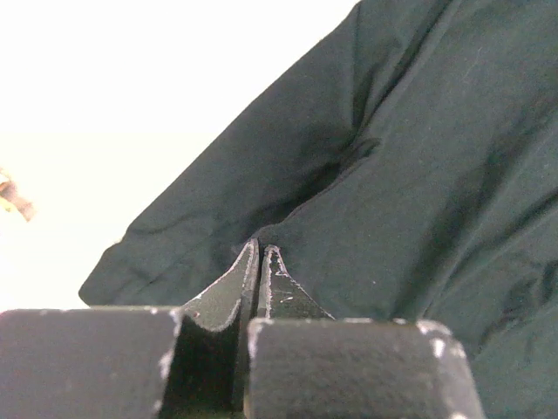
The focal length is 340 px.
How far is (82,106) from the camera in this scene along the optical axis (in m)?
0.226

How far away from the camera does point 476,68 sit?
0.238 m

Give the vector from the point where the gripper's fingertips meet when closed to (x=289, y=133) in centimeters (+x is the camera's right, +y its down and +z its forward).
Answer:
(1.4, -7.3, 9.1)

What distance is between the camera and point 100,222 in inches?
9.91

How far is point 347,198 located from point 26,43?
0.237 meters

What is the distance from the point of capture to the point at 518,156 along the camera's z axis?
0.843 ft

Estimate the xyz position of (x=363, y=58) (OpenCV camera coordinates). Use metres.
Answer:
(0.058, -0.104, 0.229)

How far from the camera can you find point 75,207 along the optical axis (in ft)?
0.809

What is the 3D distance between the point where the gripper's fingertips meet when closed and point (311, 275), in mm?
138

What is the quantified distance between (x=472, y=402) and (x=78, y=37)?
265 mm

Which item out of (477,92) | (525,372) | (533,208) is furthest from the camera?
(525,372)

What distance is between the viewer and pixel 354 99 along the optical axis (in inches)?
9.38

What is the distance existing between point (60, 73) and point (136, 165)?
2.88 inches

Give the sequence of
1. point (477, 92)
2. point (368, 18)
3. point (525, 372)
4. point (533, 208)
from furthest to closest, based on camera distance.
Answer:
1. point (525, 372)
2. point (533, 208)
3. point (477, 92)
4. point (368, 18)

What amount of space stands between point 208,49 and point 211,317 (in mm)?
199

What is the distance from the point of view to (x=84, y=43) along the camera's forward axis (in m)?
0.214

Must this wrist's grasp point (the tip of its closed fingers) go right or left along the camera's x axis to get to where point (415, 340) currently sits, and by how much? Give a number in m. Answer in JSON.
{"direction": "right", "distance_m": 0.019}

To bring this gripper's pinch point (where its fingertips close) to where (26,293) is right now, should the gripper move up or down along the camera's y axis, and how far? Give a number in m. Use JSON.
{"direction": "down", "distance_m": 0.046}

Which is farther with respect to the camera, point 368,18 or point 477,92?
point 477,92

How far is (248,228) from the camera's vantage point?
0.867 ft

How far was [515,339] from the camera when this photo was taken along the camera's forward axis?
0.324 metres

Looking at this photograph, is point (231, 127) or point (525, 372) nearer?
point (231, 127)

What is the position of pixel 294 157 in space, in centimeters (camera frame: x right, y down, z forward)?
(1.2, -3.9, 24.7)

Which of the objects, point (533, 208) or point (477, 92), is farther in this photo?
point (533, 208)

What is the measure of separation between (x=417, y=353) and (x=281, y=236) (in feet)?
0.722

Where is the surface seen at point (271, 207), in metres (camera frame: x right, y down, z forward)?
(-0.005, -0.003, 0.261)

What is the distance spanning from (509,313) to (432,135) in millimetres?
191
